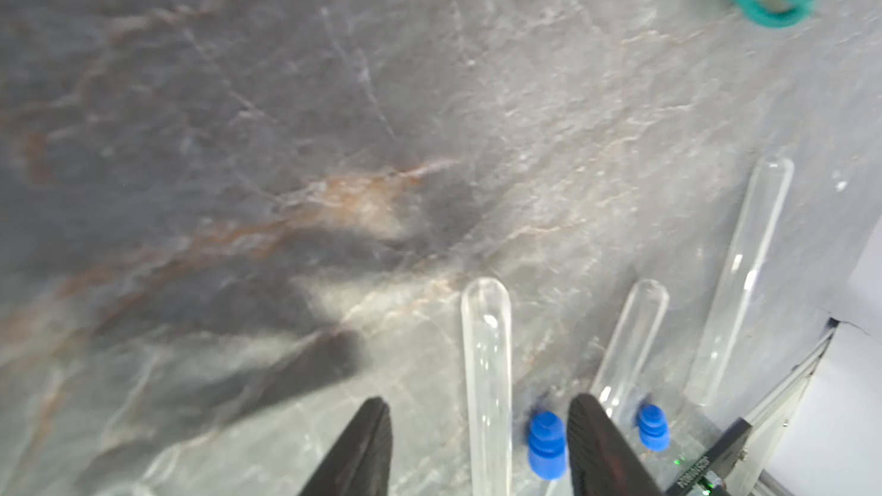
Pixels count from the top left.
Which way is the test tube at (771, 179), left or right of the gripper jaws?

right

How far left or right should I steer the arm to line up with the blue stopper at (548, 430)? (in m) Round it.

right 0.03

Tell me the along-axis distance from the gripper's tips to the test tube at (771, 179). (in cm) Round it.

11

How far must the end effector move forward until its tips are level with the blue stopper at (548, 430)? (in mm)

40

